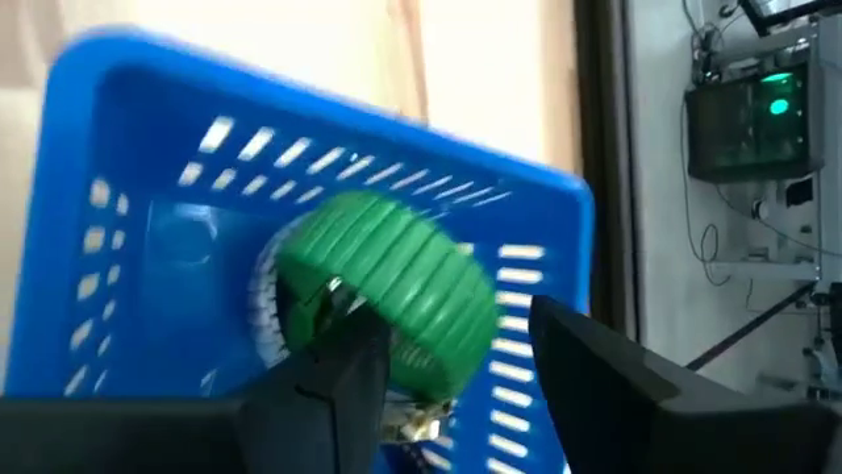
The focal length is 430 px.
What translation, sideways and vertical only, points the jaws at the green ribbed roll located at [388, 290]? Roughly is fine.
Go 1 inch to the left and 1 inch up.
